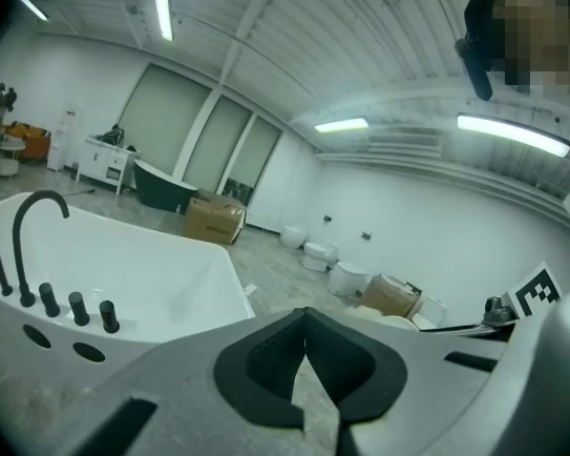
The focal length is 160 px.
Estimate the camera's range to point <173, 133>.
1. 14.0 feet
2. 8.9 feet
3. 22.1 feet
2
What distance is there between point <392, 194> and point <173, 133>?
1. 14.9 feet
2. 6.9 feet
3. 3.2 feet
1
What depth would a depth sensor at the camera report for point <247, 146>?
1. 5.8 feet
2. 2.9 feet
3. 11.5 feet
3
